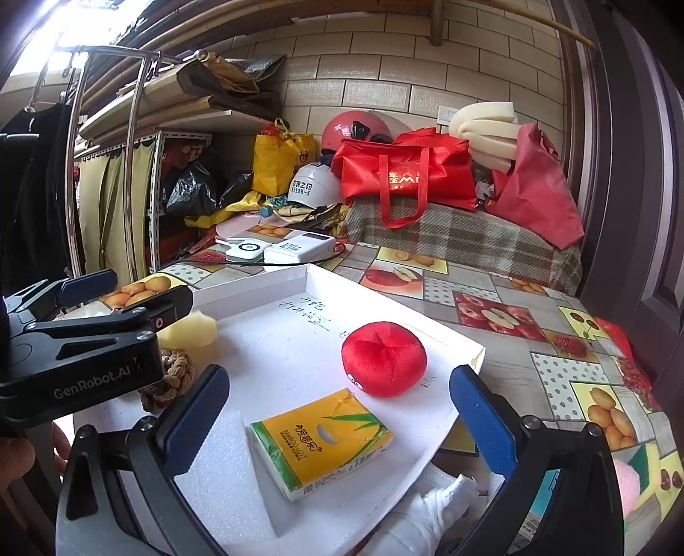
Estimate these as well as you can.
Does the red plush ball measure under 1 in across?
no

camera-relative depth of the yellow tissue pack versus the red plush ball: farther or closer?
closer

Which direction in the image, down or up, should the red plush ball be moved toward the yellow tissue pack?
down

